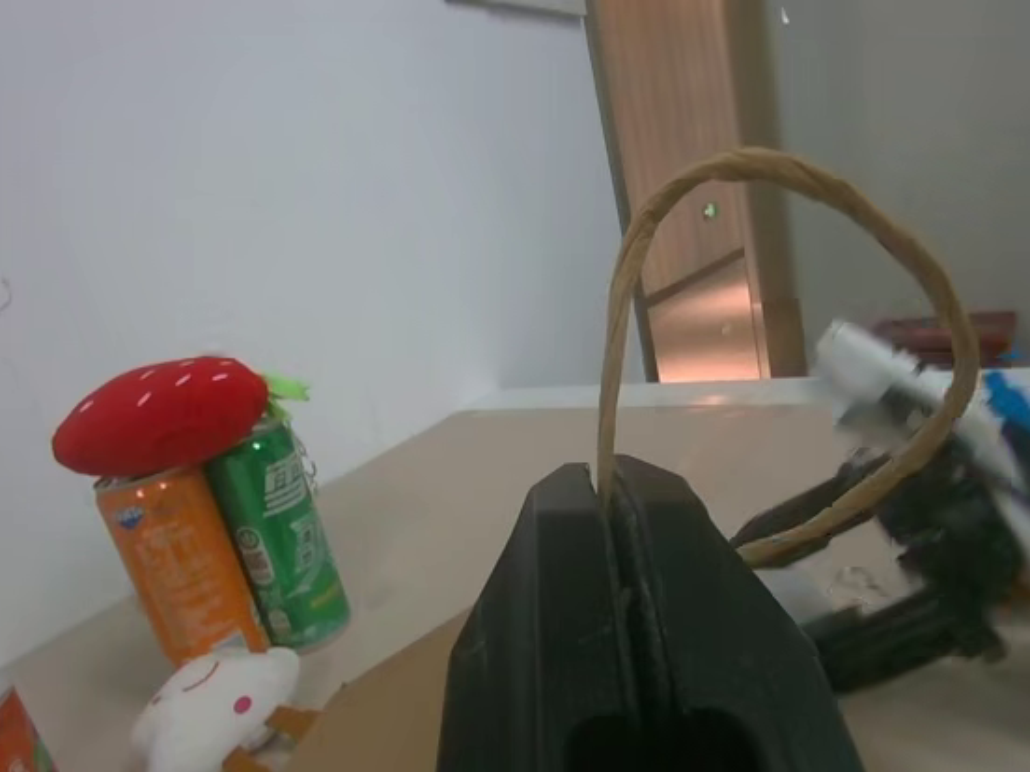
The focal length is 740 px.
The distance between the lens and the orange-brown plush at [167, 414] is 387 mm.
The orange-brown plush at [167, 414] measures 58 mm across.
